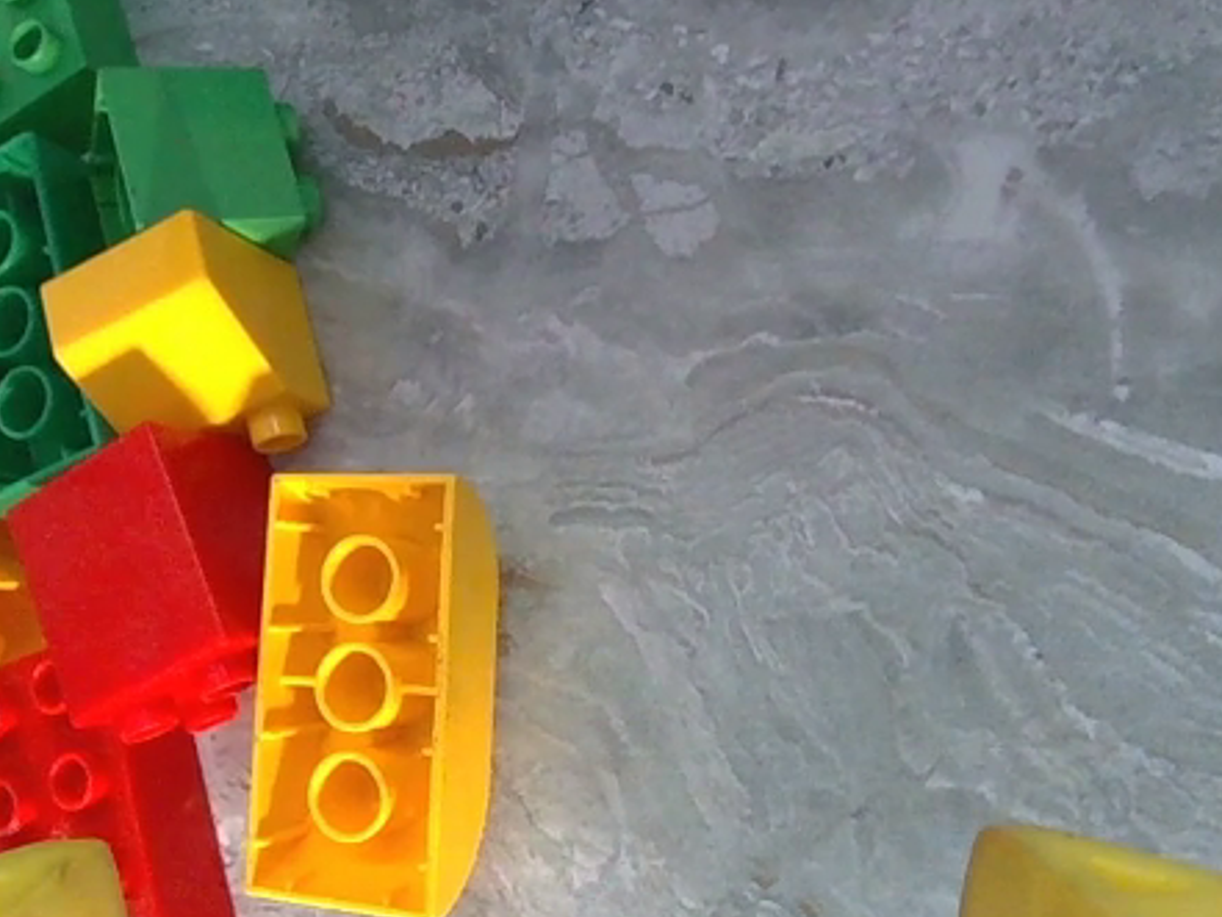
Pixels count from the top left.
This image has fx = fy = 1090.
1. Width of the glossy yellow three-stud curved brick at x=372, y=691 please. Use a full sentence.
A grasp on the glossy yellow three-stud curved brick at x=372, y=691 requires a jaw opening of about 1.4 in.
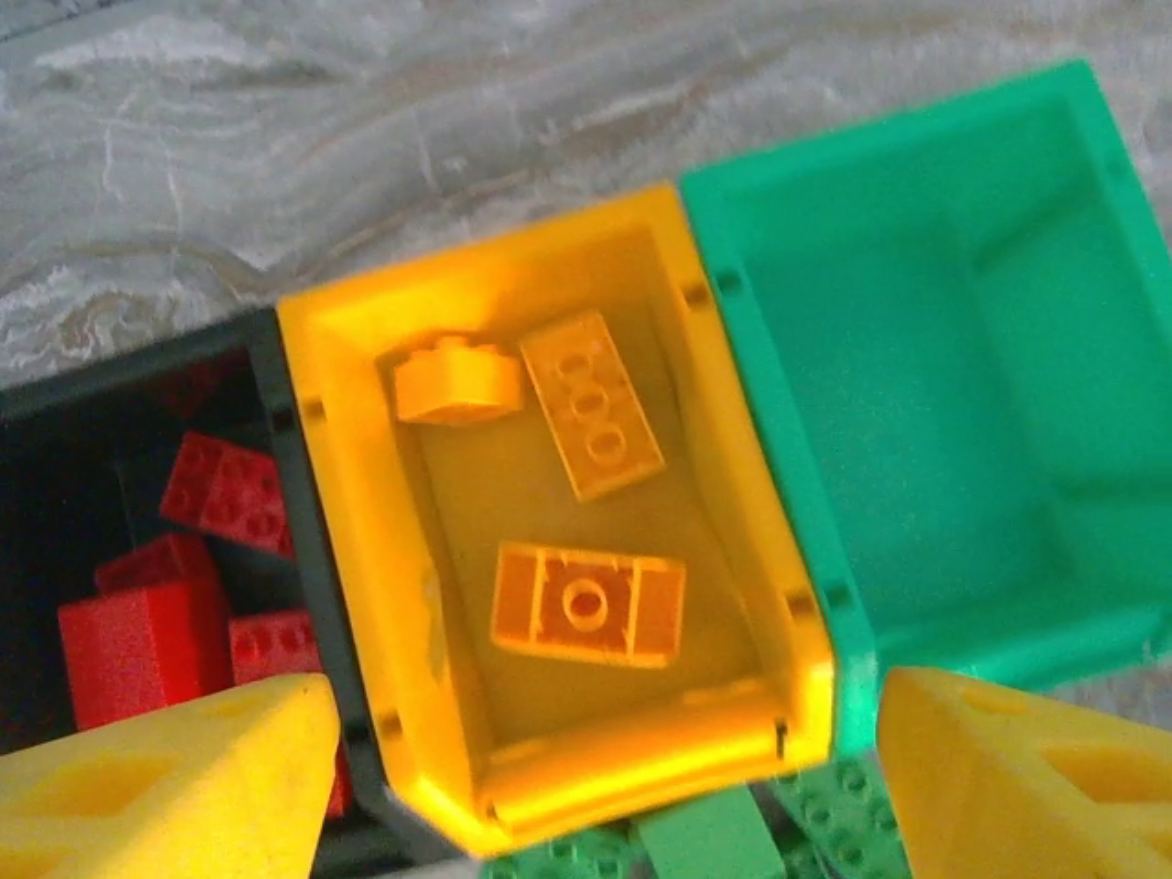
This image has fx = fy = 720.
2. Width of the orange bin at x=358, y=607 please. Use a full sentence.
A grasp on the orange bin at x=358, y=607 requires a jaw opening of about 4.7 in.
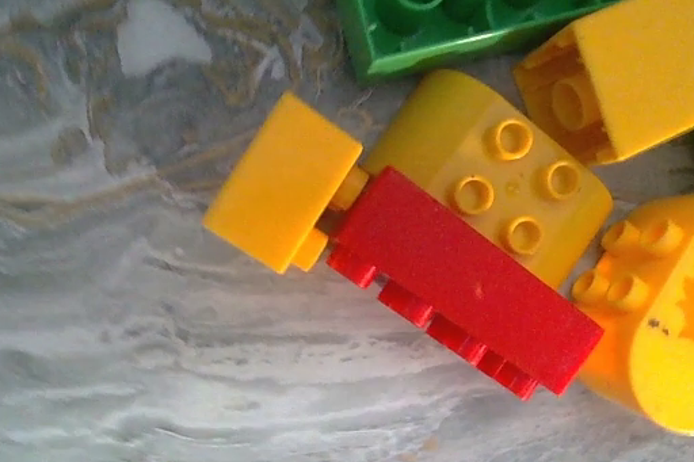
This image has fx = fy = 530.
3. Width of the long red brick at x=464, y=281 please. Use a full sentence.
A grasp on the long red brick at x=464, y=281 requires a jaw opening of about 1.0 in.
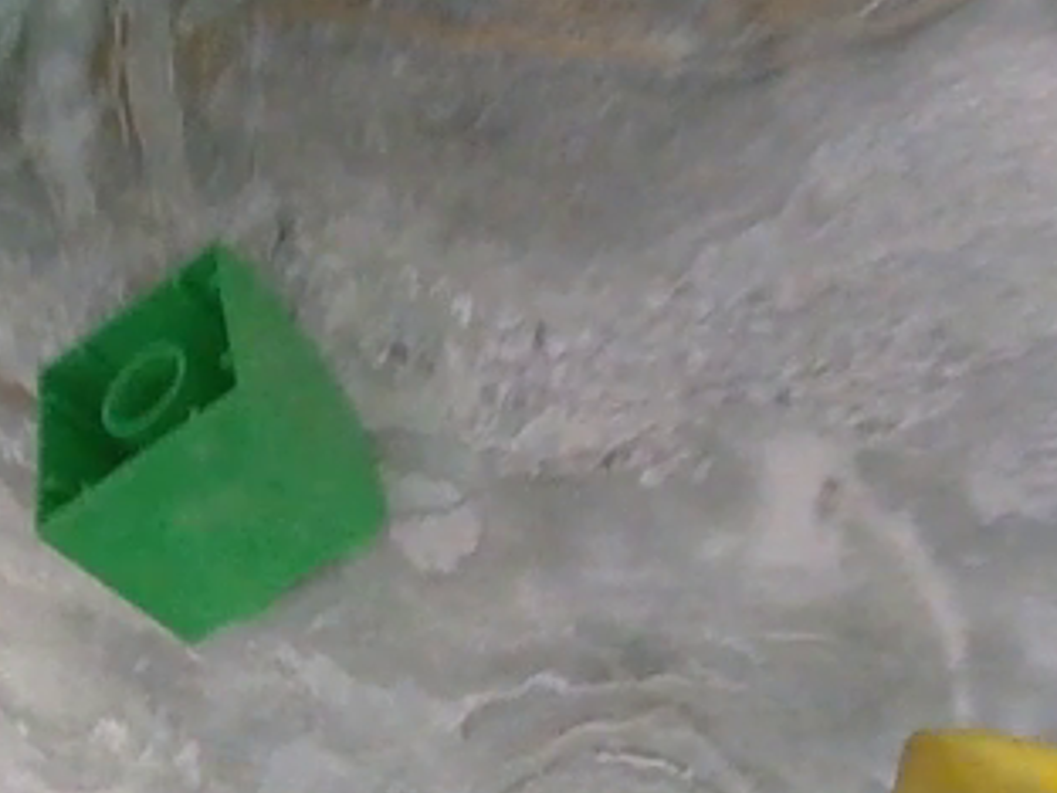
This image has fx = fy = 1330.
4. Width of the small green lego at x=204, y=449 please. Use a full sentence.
A grasp on the small green lego at x=204, y=449 requires a jaw opening of about 1.6 in.
